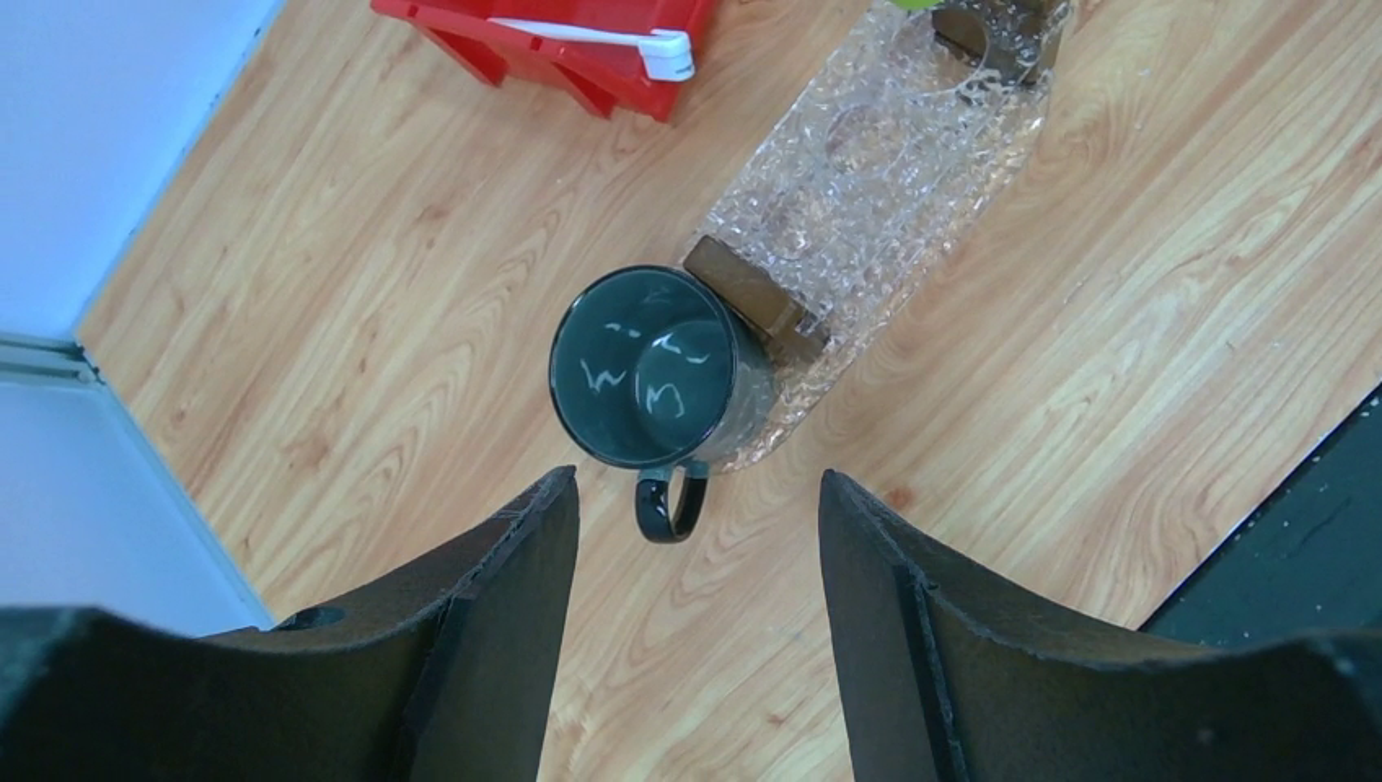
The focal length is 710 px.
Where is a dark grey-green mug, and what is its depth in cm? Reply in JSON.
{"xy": [659, 370], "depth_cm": 39.4}
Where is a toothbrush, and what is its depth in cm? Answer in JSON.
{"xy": [664, 48], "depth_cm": 35.9}
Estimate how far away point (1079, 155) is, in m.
0.342
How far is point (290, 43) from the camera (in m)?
0.539
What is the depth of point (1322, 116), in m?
0.310
